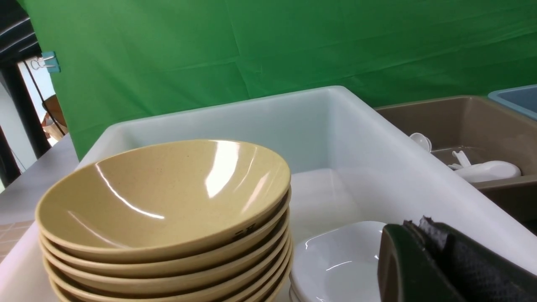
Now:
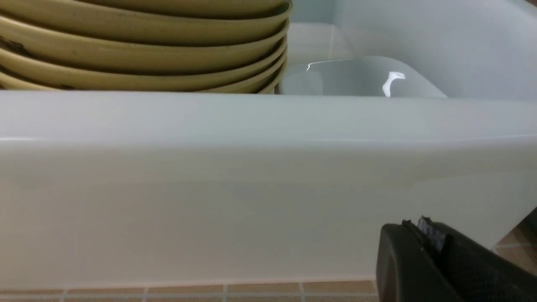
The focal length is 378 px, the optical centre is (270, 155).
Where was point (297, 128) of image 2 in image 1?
out of view
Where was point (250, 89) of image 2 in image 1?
[270, 296]
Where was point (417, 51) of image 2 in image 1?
[398, 205]
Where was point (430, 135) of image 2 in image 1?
out of view
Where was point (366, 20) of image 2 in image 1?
[355, 170]
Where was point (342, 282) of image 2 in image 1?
out of view
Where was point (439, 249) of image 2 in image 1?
on the gripper
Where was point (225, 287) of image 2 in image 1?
out of view
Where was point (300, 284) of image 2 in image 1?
out of view
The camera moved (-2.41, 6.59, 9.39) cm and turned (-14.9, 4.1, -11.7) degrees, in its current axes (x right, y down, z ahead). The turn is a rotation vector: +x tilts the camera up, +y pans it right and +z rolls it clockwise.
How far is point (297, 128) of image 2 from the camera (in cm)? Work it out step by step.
Same point in image 1: out of view, so can't triangulate
Estimated depth ≈ 14.6 cm
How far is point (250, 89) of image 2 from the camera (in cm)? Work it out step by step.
Same point in image 1: (270, 296)
Lens distortion: small
Without the rotation = (270, 296) rotated by (14.9, -4.1, 11.7) degrees = (226, 187)
Shift in y = 187 - 89 = 98 px
Pixels from centre = 187 - 155 = 32 px
Depth = (focal length × move down - pixels from centre × move ahead) / shift = (378 × 6.59 - 32 × 9.39) / 98 = (2491.02 - 300.48) / 98 = 2190.54 / 98 = 22.4 cm
